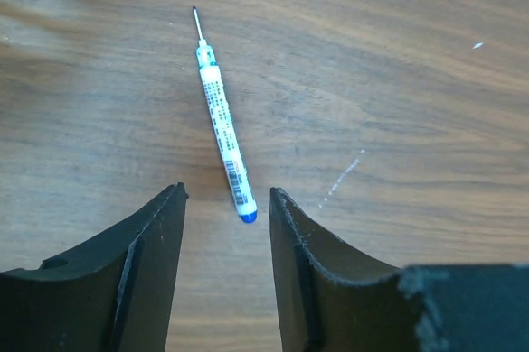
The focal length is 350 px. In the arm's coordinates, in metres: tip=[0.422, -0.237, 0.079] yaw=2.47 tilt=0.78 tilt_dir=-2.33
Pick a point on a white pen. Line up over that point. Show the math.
White pen: at (236, 171)
Going straight down, the gripper lands at: (220, 172)
Offset right in the picture: about 0.008 m
Offset up in the picture: about 0.003 m
Picture right, in the arm's axes = (cos(yaw), sin(yaw)) = (cos(2.47), sin(2.47)) = (-0.783, 0.622)
Picture up, in the arm's axes = (-sin(yaw), cos(yaw)) = (-0.622, -0.783)
Move = offset right * picture right + offset up * picture up = 0.008 * (-0.783, 0.622) + 0.003 * (-0.622, -0.783) = (-0.008, 0.003) m
Target = tip + move = (0.422, -0.237) + (-0.008, 0.003) = (0.414, -0.234) m
Distance to move = sqrt((-0.008)^2 + 0.003^2) = 0.009 m
Lined up before moving (within 0.02 m)? 0.009 < 0.02, so yes
